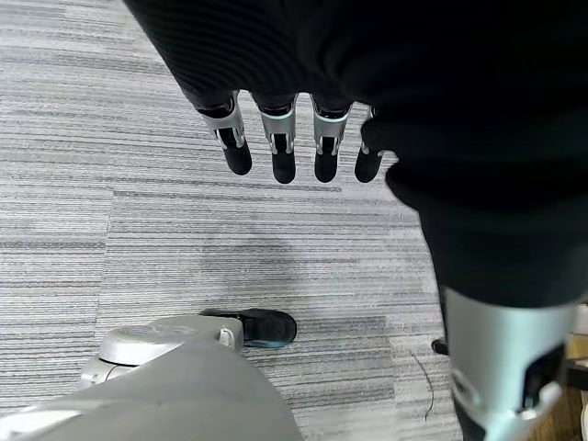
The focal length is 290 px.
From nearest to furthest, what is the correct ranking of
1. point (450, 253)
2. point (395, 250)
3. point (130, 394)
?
1. point (450, 253)
2. point (130, 394)
3. point (395, 250)

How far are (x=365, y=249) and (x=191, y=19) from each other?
55.4 centimetres

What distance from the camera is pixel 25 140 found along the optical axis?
0.519 meters

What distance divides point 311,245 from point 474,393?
0.497 m

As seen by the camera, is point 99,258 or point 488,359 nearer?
point 488,359

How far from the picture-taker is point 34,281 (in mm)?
478

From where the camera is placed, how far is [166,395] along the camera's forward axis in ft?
0.478

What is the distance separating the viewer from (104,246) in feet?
1.664

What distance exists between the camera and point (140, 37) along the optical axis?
60.4 centimetres

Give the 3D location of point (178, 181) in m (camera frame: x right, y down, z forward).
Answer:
(-0.234, -0.107, 0.552)

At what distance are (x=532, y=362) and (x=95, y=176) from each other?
0.646 metres

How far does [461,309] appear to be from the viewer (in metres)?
0.069

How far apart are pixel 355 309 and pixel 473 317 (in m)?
0.511

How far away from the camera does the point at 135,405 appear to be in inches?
5.19

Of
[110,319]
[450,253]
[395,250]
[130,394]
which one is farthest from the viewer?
[395,250]

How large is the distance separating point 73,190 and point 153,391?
52.5 centimetres

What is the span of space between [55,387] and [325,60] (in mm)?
617

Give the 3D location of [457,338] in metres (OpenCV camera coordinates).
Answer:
(0.040, 0.026, 0.073)

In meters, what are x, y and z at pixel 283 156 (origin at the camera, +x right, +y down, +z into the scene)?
(-0.011, -0.053, 0.188)

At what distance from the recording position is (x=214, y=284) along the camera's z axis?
1.718ft

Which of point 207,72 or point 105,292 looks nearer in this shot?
point 207,72

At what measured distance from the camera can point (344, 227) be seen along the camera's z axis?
59.3 cm

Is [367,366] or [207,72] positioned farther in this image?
[367,366]
